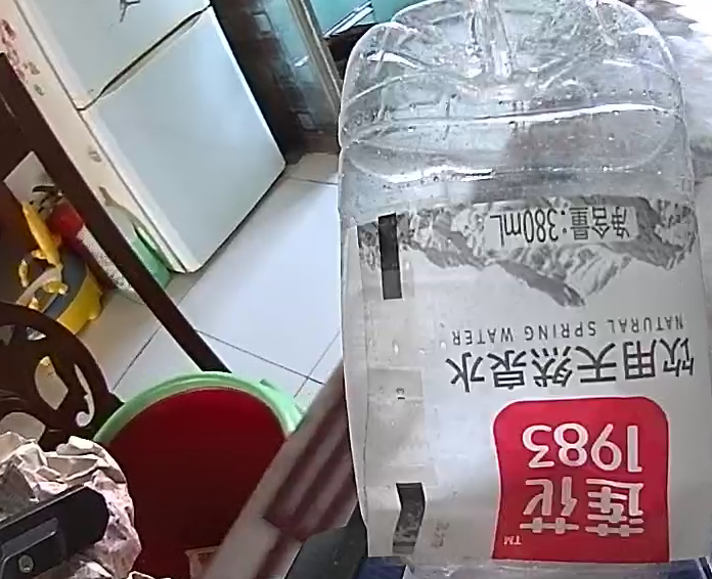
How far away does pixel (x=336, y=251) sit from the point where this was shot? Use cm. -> I'd estimate 166.6 cm.
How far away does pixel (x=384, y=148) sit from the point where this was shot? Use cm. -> I'd estimate 9.4 cm.
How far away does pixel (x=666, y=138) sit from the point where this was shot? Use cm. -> I'd estimate 7.8 cm.
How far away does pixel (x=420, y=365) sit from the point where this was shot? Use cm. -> I'd estimate 8.5 cm.
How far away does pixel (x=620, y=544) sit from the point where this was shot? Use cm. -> I'd estimate 7.1 cm.
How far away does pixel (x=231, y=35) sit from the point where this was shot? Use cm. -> I'd estimate 189.3 cm.
